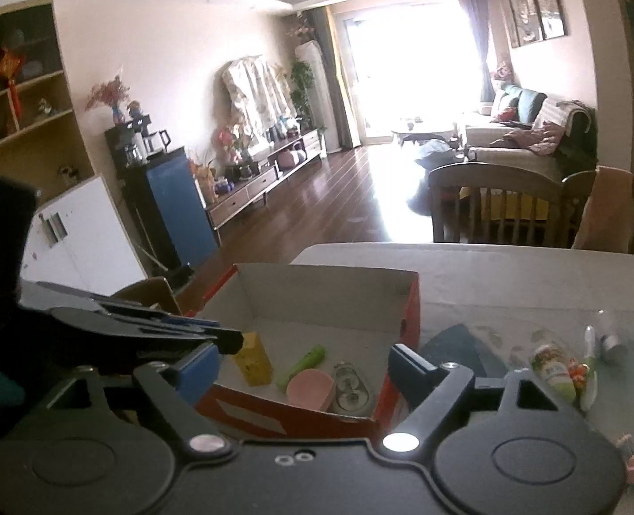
is the camera less than 100 centimetres away from pixel (280, 294)
Return a boolean.
Answer:
True
Relative to the camera, is pixel (140, 75) nearer than pixel (263, 127)? Return a boolean.
Answer:
True
Of pixel (89, 445) and pixel (114, 181), which one is farther from the camera?
Answer:
pixel (114, 181)
Between pixel (181, 211) and pixel (412, 334), which is nearer the lens?
Answer:
pixel (412, 334)
Next, the distance between pixel (280, 294) and pixel (181, 211). In cm, please.
Answer:
200
What is the distance between pixel (412, 334) and pixel (89, 445), measured point to point, in cm?
Answer:
37
